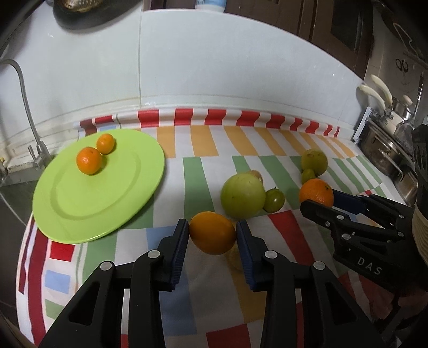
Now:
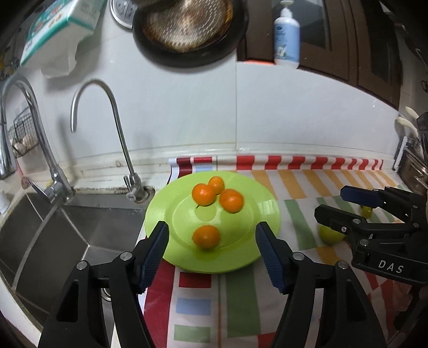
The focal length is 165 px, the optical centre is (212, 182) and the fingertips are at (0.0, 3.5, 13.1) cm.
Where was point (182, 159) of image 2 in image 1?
[85, 122]
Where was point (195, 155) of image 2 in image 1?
[97, 116]
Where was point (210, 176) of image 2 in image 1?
[100, 135]
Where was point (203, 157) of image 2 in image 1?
[104, 116]
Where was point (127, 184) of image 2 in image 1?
[32, 154]
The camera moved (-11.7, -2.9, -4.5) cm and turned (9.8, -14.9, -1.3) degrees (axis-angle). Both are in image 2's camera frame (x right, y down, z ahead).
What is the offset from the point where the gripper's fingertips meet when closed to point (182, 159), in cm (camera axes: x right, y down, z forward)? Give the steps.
Match in image 1: (85, 122)
Lens distortion: too large to triangulate
Depth: about 36.7 cm
Right of the camera = (x - centre x) * depth / focal length = (182 - 212) * 36.7 / 165 = -6.7 cm
Down from the camera = (y - centre y) * depth / focal length = (159 - 182) * 36.7 / 165 = -5.1 cm
From the fingertips = (right, down, depth) - fingertips = (-6.7, -5.1, 36.7) - (0.0, 3.5, 13.1) = (-6.7, -8.6, 23.6) cm
Would the fingertips close on that exact spot? no
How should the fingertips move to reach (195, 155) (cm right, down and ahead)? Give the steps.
Match in image 1: (97, 116)
Lens distortion: too large to triangulate
Depth: about 37.2 cm
Right of the camera: about -3.7 cm
Down from the camera: about -6.0 cm
From the fingertips = (right, down, depth) - fingertips = (-3.7, -6.0, 37.2) - (0.0, 3.5, 13.1) = (-3.7, -9.5, 24.1) cm
Would the fingertips close on that exact spot? no
